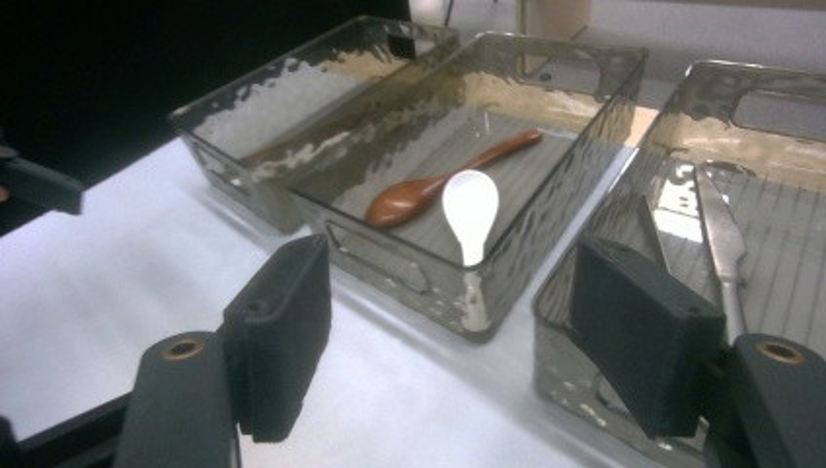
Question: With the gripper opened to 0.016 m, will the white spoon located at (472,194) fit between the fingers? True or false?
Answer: False.

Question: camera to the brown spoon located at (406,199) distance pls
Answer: 0.346 m.

